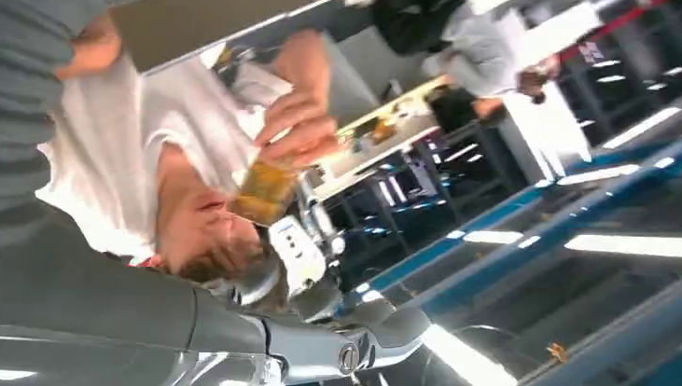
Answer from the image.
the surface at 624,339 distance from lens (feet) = 7.0
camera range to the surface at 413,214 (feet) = 19.3
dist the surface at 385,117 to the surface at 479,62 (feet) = 2.3
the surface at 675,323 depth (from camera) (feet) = 7.0
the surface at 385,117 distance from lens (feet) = 8.9
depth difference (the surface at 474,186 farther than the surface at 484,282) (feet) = 7.2
